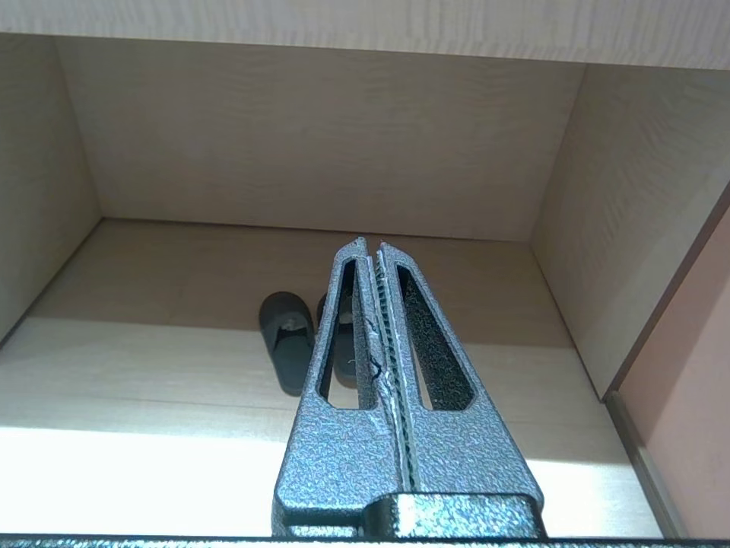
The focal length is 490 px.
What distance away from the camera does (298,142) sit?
3.859ft

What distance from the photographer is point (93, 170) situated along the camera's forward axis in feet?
3.984

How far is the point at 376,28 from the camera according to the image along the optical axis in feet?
1.776

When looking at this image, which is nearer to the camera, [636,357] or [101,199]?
[636,357]

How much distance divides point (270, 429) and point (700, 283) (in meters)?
0.701

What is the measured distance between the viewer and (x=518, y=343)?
1051mm

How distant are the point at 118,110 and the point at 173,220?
0.305 metres

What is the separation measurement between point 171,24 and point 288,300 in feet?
1.979

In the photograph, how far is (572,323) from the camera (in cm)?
106.7

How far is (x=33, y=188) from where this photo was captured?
0.990 meters

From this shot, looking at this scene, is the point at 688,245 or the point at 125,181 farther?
the point at 125,181

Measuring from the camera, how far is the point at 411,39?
54.2 centimetres

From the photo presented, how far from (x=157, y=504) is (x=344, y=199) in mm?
810

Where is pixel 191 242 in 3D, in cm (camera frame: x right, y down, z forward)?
(-44.9, -8.2, 123.8)

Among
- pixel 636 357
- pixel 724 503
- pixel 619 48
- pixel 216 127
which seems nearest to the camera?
pixel 619 48

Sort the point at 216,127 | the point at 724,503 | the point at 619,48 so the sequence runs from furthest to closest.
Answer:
the point at 216,127 > the point at 724,503 > the point at 619,48

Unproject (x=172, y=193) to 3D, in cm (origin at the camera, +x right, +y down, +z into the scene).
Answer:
(-50.5, -21.0, 125.3)

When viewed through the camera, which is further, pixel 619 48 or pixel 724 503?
pixel 724 503

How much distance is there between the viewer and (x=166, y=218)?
129.6 centimetres

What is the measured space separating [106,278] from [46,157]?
0.960 ft

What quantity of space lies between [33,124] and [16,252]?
270 millimetres

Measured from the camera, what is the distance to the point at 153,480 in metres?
0.757

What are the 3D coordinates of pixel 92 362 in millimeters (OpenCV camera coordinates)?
(-532, 173, 921)
